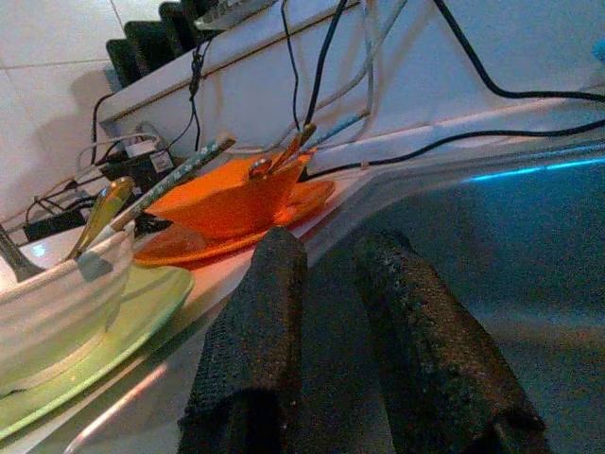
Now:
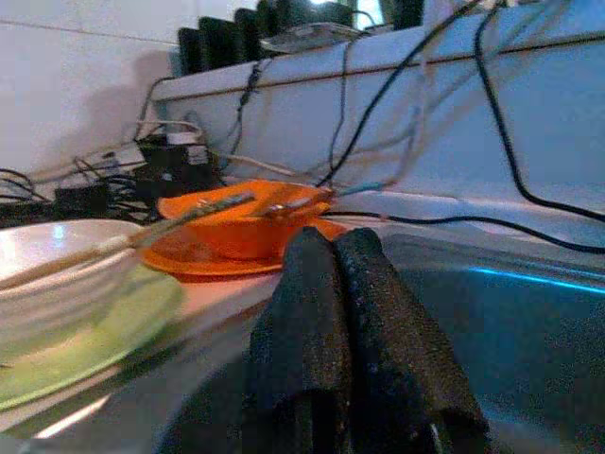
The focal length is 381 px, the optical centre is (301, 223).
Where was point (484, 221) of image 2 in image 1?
[464, 138]
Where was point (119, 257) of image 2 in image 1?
[109, 242]
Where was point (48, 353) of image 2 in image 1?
[63, 362]
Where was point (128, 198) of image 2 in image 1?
hidden
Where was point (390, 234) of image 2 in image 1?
[375, 175]
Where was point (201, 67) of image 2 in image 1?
[141, 74]
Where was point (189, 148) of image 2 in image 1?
[151, 157]
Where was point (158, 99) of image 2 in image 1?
[105, 120]
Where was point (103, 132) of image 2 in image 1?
[58, 166]
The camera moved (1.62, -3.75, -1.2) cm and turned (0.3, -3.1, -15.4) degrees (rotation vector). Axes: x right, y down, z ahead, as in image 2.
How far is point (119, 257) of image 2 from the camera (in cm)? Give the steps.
In image 1: (109, 242)
Lens distortion: small
With the camera's turn undone = (109, 242) rotated by (-0.3, 3.1, 15.4) degrees = (136, 196)
Shift in y = 196 − 257 = -61 px
Pixels from centre = 196 − 223 = -27 px
Depth = (focal length × move down − pixels from centre × move ahead) / shift = (381 × (-3.75) − (-27) × (-1.2)) / (-61) = (-1428.75 − 32.4) / (-61) = -1461.15 / (-61) = 24.0 cm
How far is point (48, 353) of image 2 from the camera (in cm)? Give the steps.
In image 1: (63, 362)
Lens distortion: small
With the camera's turn undone = (63, 362) rotated by (-0.3, 3.1, 15.4) degrees = (63, 296)
Shift in y = 296 − 353 = -57 px
Pixels from centre = 296 − 223 = 73 px
Depth = (focal length × move down − pixels from centre × move ahead) / shift = (381 × (-3.75) − 73 × (-1.2)) / (-57) = (-1428.75 − (-87.6)) / (-57) = -1341.15 / (-57) = 23.5 cm
